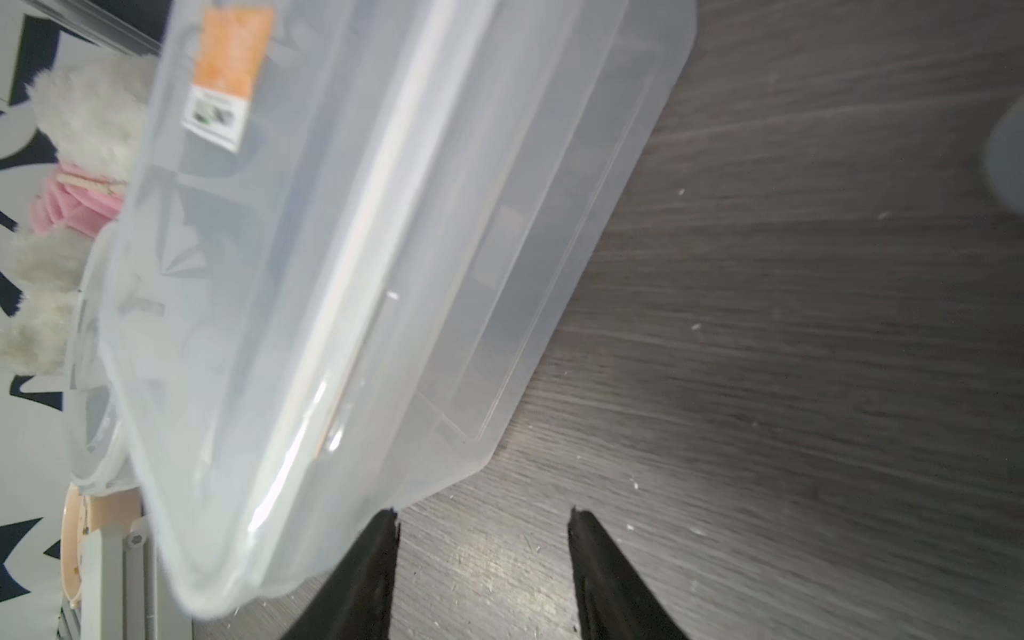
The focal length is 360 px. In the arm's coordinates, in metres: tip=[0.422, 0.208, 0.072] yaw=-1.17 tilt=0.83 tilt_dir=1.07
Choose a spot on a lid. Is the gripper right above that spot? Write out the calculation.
Lid: pixel (101, 468)
Going straight down, the gripper lands at: (496, 528)
Offset right in the picture ~ -0.241 m
Offset up in the picture ~ -0.011 m, after correcting for the viewing angle (in raw pixels, the point is above the landing spot)
Picture right, in the arm's axes = (cos(yaw), sin(yaw)) = (cos(-1.17), sin(-1.17)) = (0.390, -0.921)
Picture up, in the arm's axes = (-sin(yaw), cos(yaw)) = (0.921, 0.390)
Move = offset right * picture right + offset up * picture up = -0.241 * (0.390, -0.921) + (-0.011) * (0.921, 0.390) = (-0.104, 0.218) m
New position = tip + move = (0.422, 0.208) + (-0.104, 0.218) = (0.318, 0.426) m
Distance to move = sqrt((-0.104)**2 + 0.218**2) = 0.242 m
Lined up (within 0.02 m)? 0.242 >= 0.02, so no
